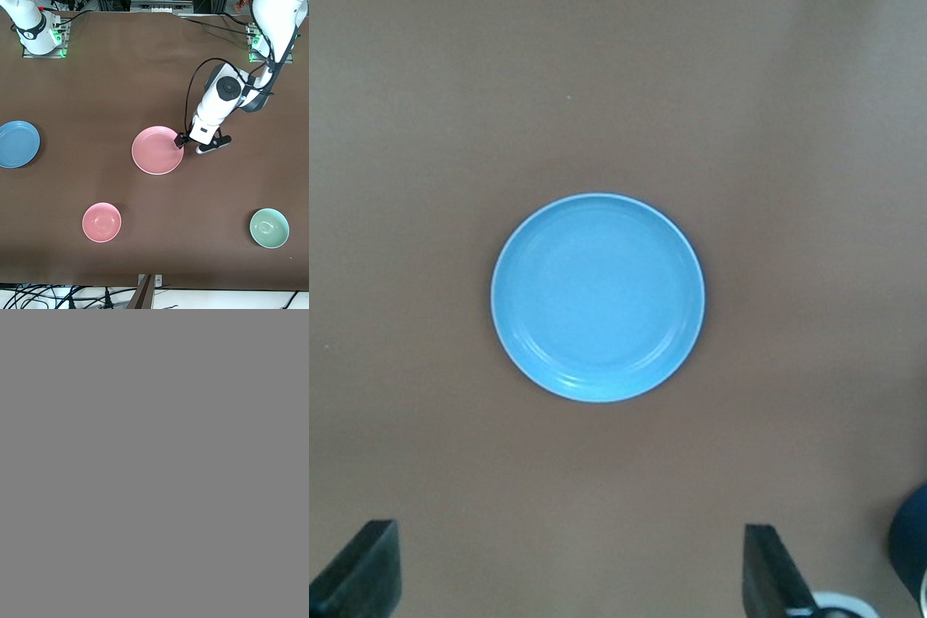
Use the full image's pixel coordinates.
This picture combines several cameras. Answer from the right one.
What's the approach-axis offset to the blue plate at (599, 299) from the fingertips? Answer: About 16.3 in
